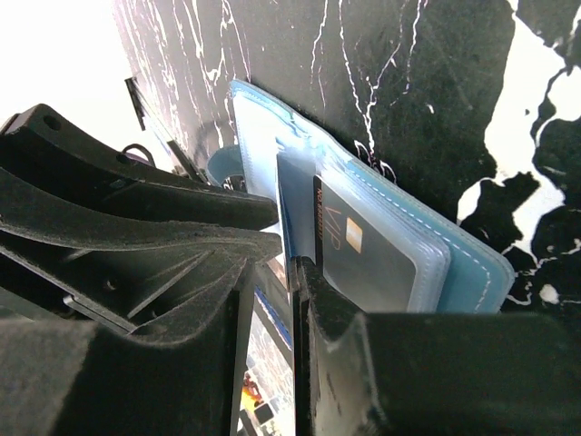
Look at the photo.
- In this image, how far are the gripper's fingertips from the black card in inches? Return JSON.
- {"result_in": 1.6}
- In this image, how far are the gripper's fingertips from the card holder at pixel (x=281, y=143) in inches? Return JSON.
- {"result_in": 2.0}
